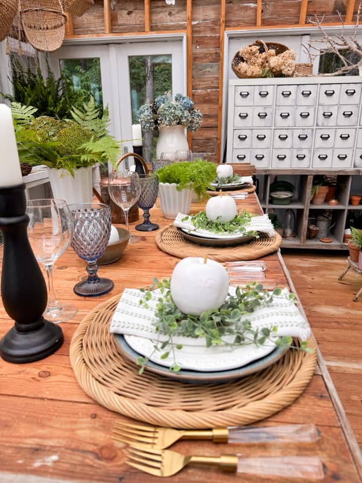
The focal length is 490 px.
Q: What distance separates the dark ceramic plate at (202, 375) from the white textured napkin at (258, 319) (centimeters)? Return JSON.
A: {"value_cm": 14.0}
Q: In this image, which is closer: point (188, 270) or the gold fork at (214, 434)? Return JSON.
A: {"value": "gold fork at (214, 434)"}
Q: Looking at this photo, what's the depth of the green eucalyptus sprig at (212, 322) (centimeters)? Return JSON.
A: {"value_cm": 68.2}
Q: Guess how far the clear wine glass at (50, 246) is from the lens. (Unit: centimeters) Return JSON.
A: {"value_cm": 81.0}
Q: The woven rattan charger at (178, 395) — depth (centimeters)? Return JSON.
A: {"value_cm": 62.8}
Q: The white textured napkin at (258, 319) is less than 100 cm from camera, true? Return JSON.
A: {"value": true}
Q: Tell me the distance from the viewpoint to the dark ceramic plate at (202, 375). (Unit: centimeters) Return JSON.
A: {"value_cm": 62.3}
